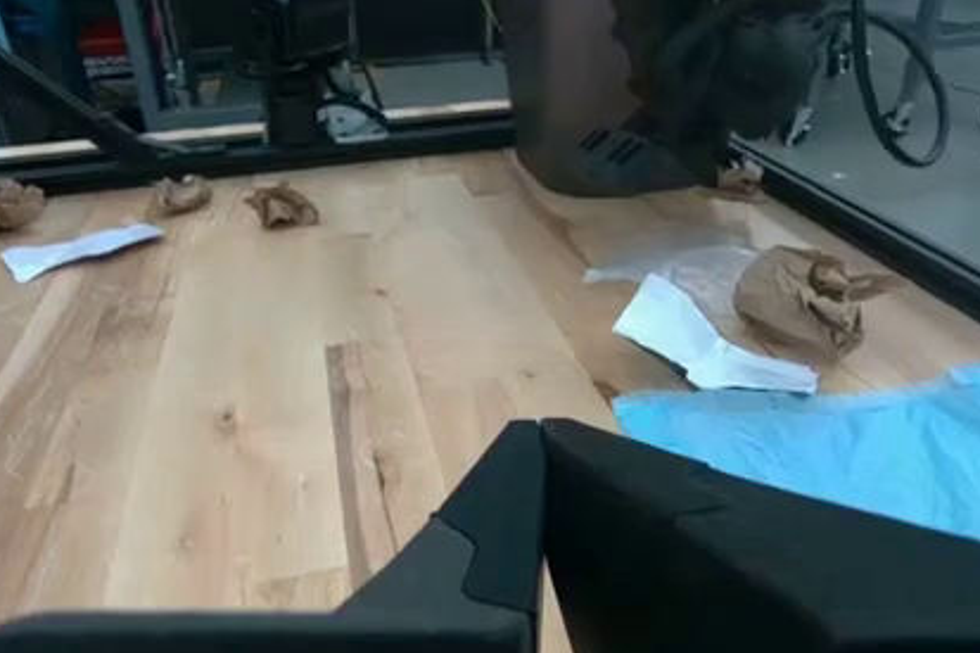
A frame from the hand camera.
does the gripper need to shift right to line up with the white paper scrap at column 663, row 321
Reply YES or NO.
YES.

Tell me whether the jaws would still fall short of the white paper scrap at column 663, row 321 once pushed 20 in along their axis. Reply YES or NO.
NO.

